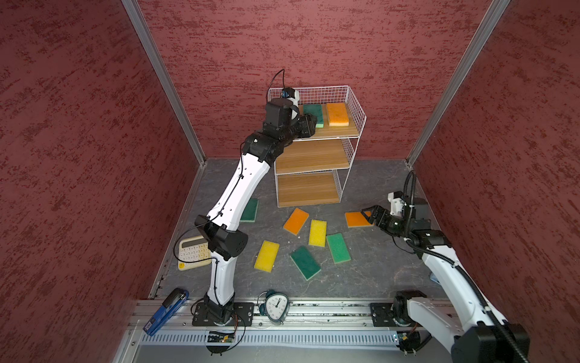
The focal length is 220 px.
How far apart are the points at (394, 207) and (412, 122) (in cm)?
56.0
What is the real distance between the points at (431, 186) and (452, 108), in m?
0.38
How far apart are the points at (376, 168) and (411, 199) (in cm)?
61.4
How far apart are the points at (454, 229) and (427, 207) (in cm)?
47.1
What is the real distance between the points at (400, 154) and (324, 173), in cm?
46.6
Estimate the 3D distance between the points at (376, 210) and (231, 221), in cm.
47.5
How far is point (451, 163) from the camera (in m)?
0.95
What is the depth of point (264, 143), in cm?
52.8
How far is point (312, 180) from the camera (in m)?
1.14
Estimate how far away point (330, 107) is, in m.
0.81
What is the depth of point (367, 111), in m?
1.02
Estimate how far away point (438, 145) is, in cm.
104.2
